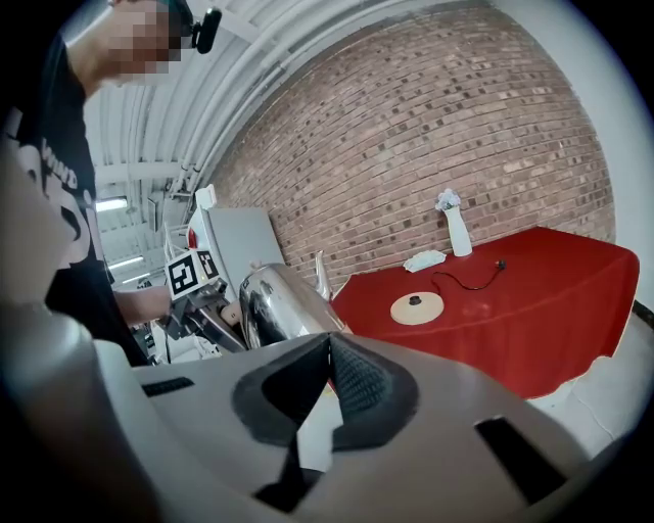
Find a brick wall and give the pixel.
(430, 134)
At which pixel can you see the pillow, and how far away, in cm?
This image doesn't seem to have a pillow in it.
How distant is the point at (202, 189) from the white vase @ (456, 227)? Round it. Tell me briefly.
Estimated: 165 cm.
